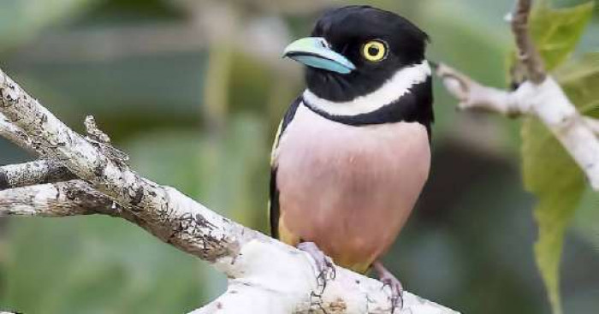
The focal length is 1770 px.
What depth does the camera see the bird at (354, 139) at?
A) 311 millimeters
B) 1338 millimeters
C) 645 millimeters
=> C)
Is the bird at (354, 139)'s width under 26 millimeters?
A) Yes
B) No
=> B)
